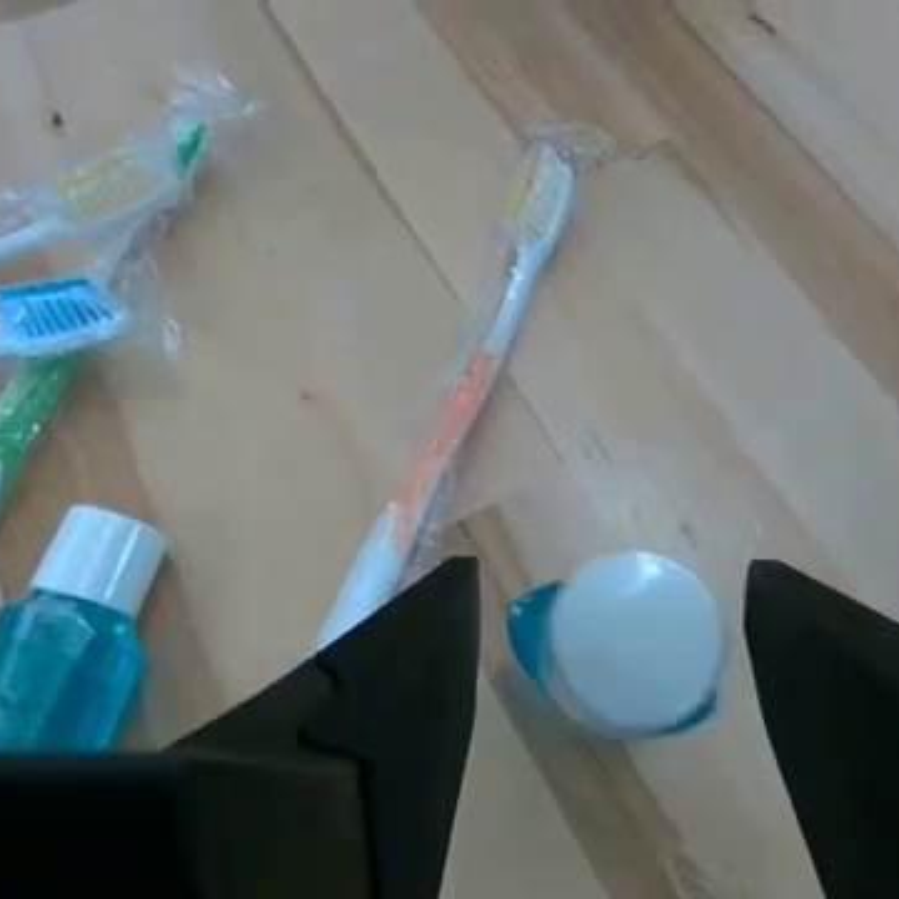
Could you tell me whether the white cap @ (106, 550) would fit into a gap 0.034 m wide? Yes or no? yes
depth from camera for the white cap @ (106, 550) approximately 17.7 cm
